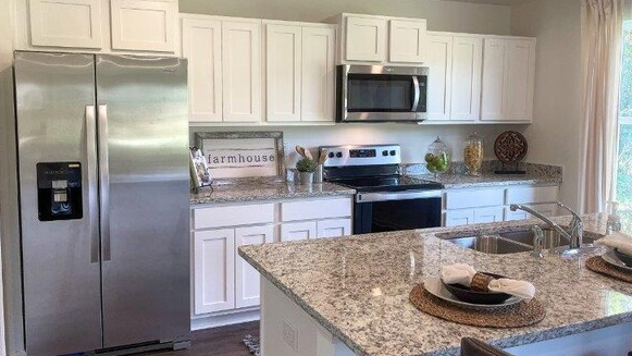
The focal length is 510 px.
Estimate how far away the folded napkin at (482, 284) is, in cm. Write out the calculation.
Opposite edges: (439, 271), (535, 295)
Actual size ≈ 27.1 cm
Apparent size = √((535 − 439)² + (295 − 271)²) = 99 px
Distance = focal length × actual size / apparent size = 510 × 27.1 / 99 = 139.6 cm
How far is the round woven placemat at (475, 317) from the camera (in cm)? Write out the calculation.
Opposite edges: (409, 298), (544, 317)
Actual size ≈ 37.4 cm
Apparent size = √((544 − 409)² + (317 − 298)²) = 136 px
Distance = focal length × actual size / apparent size = 510 × 37.4 / 136 = 140.2 cm
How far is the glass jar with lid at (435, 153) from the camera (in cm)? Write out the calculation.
Opposite edges: (437, 136), (437, 174)
Actual size ≈ 32.8 cm
Apparent size = 174 − 136 = 38 px
Distance = focal length × actual size / apparent size = 510 × 32.8 / 38 = 440.2 cm
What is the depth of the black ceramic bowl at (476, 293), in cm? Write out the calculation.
Opposite edges: (442, 282), (511, 296)
Actual size ≈ 19.5 cm
Apparent size = √((511 − 442)² + (296 − 282)²) = 70 px
Distance = focal length × actual size / apparent size = 510 × 19.5 / 70 = 142.1 cm
